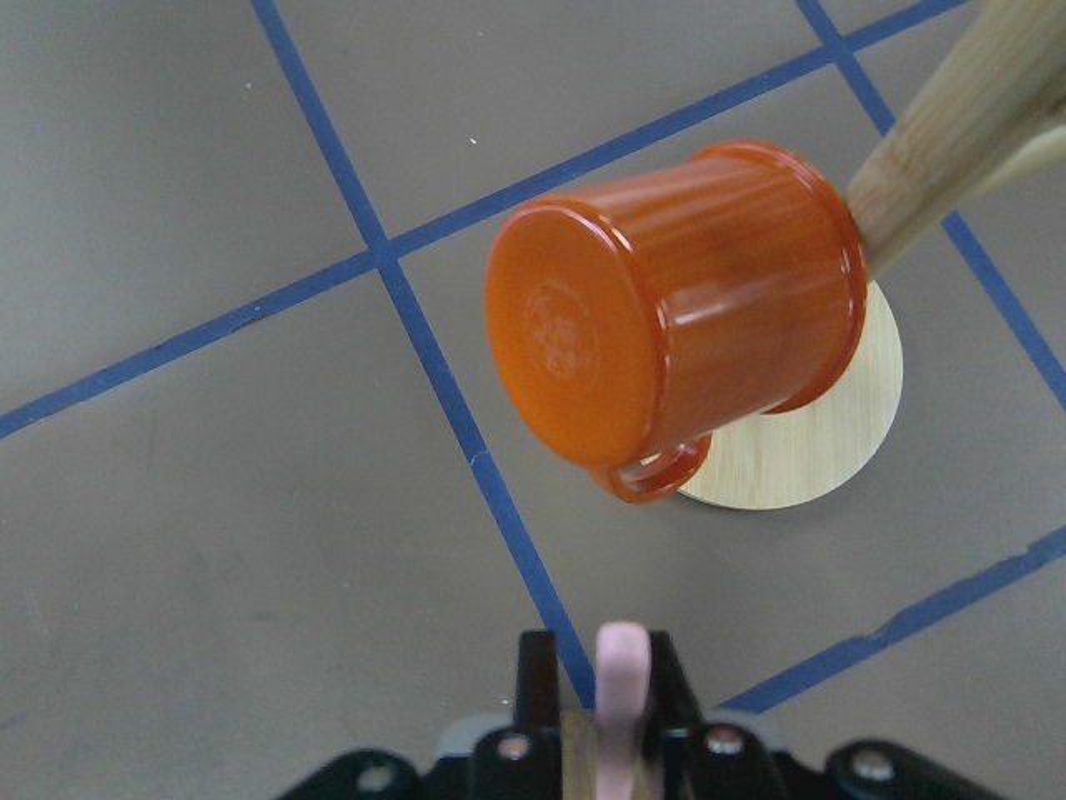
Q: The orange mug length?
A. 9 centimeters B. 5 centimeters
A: A
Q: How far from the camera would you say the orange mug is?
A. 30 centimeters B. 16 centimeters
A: B
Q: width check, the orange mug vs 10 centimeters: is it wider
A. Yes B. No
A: B
